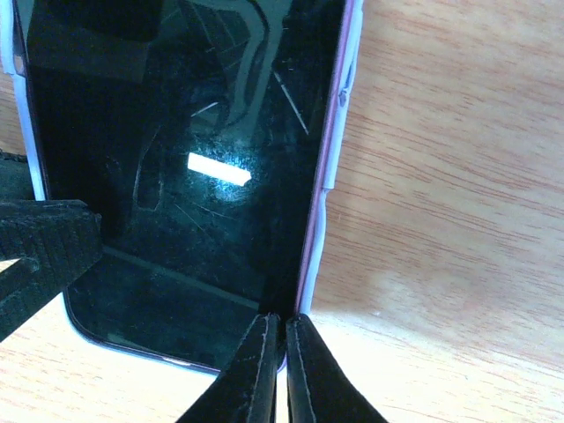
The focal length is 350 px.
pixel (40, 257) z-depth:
0.072 m
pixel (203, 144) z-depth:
0.081 m
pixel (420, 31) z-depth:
0.076 m
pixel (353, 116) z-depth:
0.084 m
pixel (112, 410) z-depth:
0.132 m
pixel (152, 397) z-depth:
0.127 m
